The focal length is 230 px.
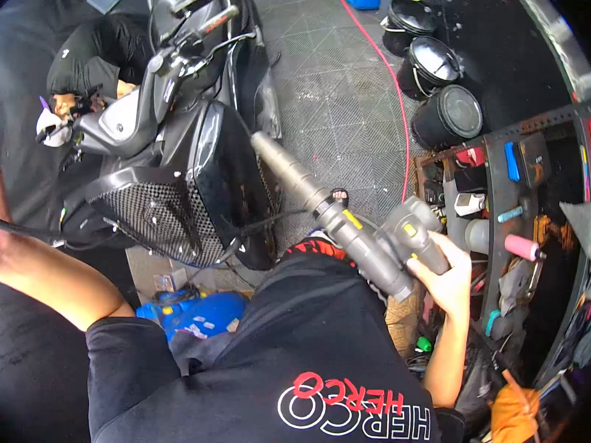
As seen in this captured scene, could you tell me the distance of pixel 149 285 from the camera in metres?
1.370

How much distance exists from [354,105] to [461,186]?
31.24 inches

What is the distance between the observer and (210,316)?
1.186 meters

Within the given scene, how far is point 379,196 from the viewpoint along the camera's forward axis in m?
1.287

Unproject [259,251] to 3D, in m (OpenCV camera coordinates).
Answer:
(-0.161, 0.133, 1.005)

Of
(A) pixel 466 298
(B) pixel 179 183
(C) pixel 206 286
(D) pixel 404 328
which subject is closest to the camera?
(A) pixel 466 298

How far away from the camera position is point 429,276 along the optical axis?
0.274 metres

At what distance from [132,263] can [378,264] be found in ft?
5.186

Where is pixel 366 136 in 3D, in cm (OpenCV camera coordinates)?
(43.3, -50.7, 125.4)

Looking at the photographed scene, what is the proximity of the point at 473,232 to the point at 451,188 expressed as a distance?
0.224 meters

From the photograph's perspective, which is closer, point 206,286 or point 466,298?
point 466,298

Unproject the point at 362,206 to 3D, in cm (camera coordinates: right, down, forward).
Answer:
(40.7, -9.0, 133.0)

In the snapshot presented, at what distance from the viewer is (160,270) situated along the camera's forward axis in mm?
1507

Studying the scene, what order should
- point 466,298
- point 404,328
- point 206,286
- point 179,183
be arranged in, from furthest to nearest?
point 206,286, point 404,328, point 179,183, point 466,298

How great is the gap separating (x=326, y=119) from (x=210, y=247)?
107.5cm

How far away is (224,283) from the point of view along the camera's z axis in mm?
1569

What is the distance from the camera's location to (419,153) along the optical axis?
118.8 centimetres

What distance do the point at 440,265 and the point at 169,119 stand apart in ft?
2.010

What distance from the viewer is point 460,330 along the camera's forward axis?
0.833ft

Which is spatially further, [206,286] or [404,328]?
[206,286]

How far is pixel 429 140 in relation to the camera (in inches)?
41.57

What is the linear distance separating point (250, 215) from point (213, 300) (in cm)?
103.4
